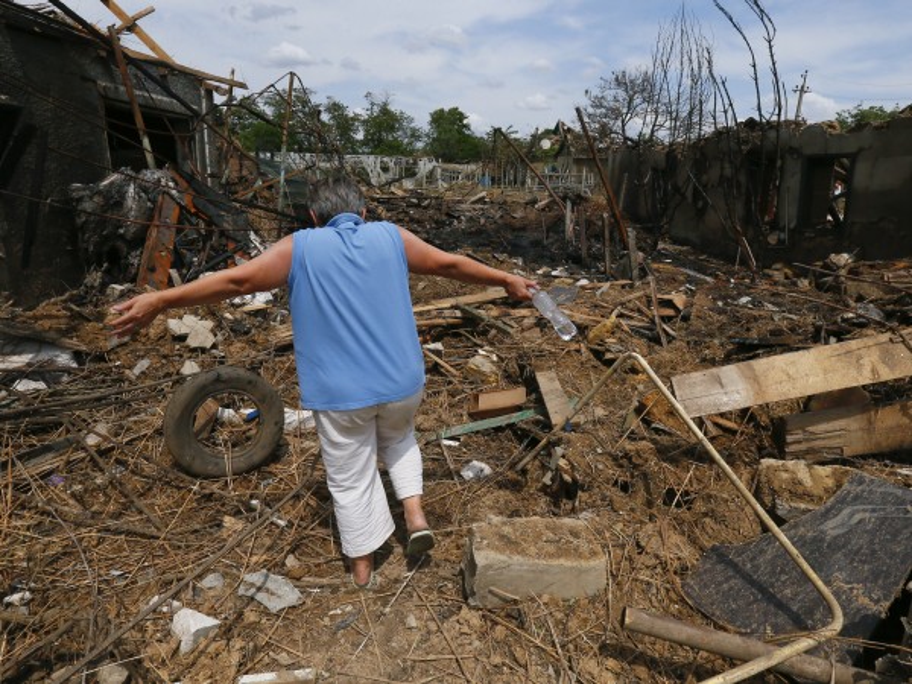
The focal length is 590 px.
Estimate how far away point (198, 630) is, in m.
2.420
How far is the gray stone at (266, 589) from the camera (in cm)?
268.2
